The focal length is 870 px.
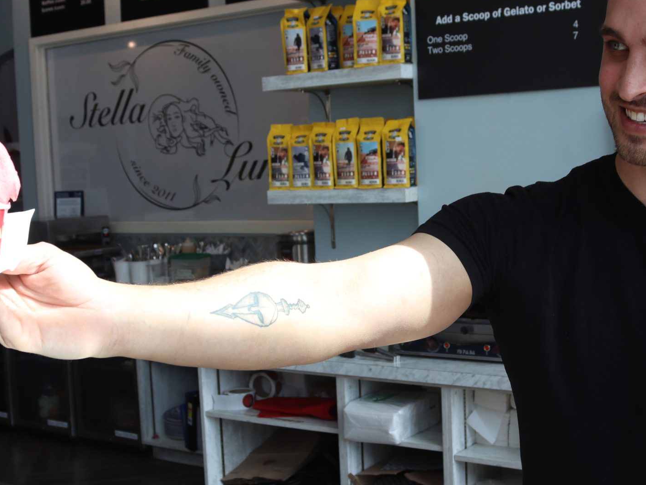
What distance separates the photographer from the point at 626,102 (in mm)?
1133

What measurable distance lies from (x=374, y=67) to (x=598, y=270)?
1.97 meters

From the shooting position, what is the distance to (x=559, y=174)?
2.85 m

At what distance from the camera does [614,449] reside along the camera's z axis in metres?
1.14

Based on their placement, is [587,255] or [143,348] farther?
[587,255]

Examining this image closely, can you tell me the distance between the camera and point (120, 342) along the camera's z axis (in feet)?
3.19

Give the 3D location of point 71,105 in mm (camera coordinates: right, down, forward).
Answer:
(-1651, -901, 5870)

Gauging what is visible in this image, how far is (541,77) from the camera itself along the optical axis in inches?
112

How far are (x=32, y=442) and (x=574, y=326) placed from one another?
15.3 ft

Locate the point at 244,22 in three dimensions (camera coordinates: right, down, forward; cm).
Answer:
(-43, -122, 491)

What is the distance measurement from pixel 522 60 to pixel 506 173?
1.25 feet

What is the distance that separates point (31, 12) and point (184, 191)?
5.67 ft

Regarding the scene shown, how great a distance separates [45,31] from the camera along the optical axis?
583 cm

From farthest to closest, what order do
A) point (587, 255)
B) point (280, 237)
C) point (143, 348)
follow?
1. point (280, 237)
2. point (587, 255)
3. point (143, 348)

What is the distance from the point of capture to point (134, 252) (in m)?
5.28

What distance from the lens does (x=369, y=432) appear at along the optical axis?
9.15 feet

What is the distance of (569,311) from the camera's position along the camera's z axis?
119 centimetres

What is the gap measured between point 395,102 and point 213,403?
52.1 inches

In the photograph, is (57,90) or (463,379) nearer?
(463,379)

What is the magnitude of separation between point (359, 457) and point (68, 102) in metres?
3.84

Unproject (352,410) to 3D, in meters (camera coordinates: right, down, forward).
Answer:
(0.10, 0.54, 2.81)

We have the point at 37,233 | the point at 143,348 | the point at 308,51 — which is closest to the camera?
the point at 143,348

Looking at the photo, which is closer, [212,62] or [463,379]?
[463,379]
